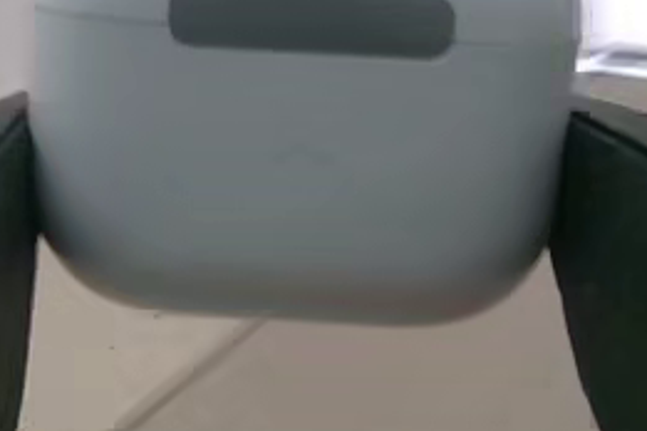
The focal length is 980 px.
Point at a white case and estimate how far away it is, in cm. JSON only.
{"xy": [306, 70], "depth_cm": 8.6}
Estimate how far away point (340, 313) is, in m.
0.090
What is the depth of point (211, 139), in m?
0.087
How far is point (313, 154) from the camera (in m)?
0.087
